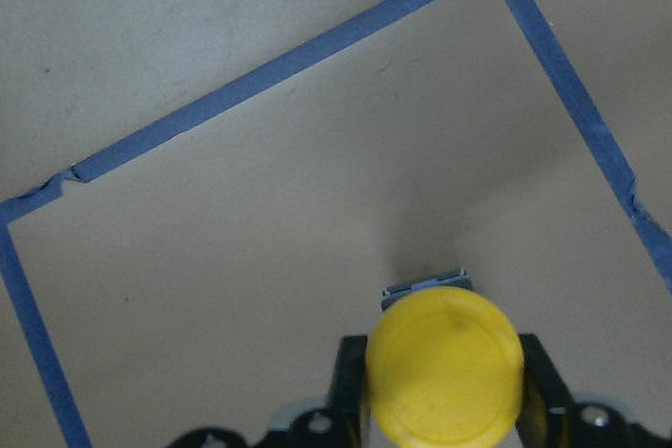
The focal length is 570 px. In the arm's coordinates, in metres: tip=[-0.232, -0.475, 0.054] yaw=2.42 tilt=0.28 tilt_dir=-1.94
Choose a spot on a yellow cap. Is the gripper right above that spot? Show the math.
Yellow cap: at (444, 350)
Going straight down, the gripper lands at: (438, 372)
Gap right in the image: about 0.002 m
Gap up in the image: about 0.010 m
Image right, in the arm's axes = (cos(yaw), sin(yaw)) = (cos(2.42), sin(2.42)) = (-0.751, 0.661)
Image up, in the arm's axes = (-sin(yaw), cos(yaw)) = (-0.661, -0.751)
Move = gap right * image right + gap up * image up = 0.002 * (-0.751, 0.661) + 0.010 * (-0.661, -0.751) = (-0.008, -0.006) m
New position = tip + move = (-0.232, -0.475) + (-0.008, -0.006) = (-0.240, -0.481) m
Length of the move = sqrt((-0.008)^2 + (-0.006)^2) = 0.010 m
Lined up (within 0.02 m)? 0.010 < 0.02, so yes
